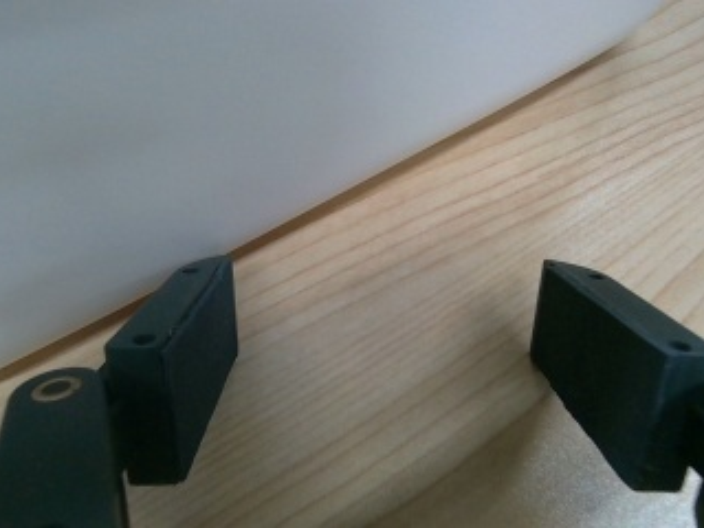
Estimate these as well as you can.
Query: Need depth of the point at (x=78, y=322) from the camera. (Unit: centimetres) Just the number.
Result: 9.6
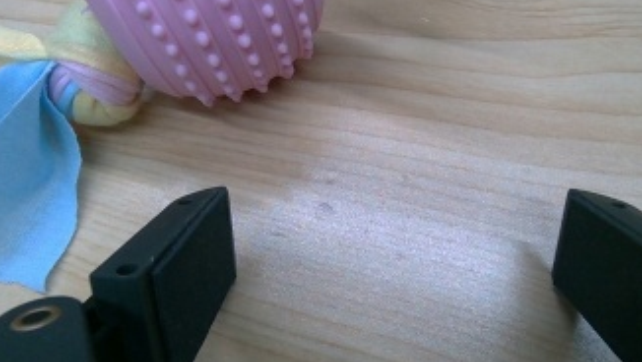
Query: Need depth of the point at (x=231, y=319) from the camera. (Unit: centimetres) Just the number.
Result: 9.8
